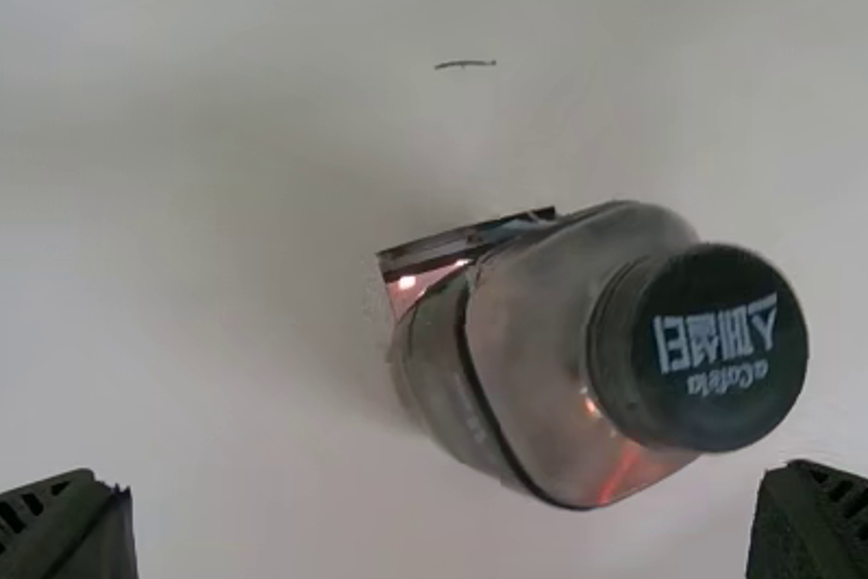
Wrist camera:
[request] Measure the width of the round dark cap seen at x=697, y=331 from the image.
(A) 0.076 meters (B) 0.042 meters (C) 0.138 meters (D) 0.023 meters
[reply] (B)
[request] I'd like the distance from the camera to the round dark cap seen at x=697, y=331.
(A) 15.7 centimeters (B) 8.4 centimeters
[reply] (A)
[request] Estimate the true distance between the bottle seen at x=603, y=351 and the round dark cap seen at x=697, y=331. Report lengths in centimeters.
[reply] 1.9 centimeters.
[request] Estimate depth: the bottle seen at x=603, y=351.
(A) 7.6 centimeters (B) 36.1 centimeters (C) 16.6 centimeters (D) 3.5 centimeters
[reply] (C)
